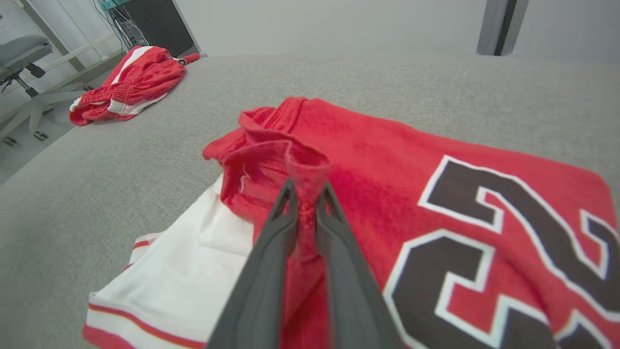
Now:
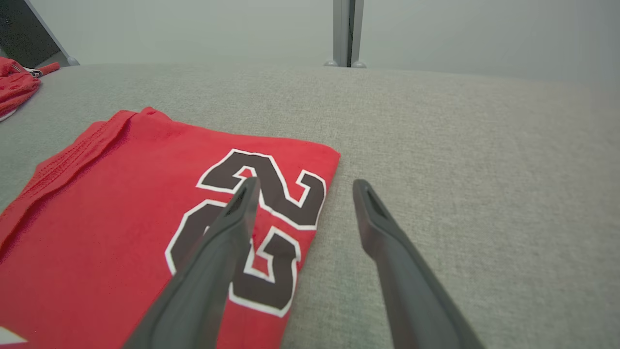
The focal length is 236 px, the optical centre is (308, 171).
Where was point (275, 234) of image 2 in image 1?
[579, 325]
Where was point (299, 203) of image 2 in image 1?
[601, 271]
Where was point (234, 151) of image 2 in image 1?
[449, 160]
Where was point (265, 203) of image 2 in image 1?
[554, 264]
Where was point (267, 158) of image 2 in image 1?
[511, 180]
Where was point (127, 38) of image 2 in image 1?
[251, 33]
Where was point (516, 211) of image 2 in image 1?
out of view
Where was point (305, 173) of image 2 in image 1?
[587, 217]
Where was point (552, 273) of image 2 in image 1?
out of view
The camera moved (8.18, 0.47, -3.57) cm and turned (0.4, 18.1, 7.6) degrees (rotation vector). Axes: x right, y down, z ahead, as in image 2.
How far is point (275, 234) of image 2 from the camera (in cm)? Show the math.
Same point in image 1: (579, 325)
Lens distortion: too large to triangulate
Depth by eye ≈ 12.4 cm
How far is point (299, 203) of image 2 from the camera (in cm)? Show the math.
Same point in image 1: (601, 271)
Lens distortion: too large to triangulate
Depth by eye ≈ 13.7 cm
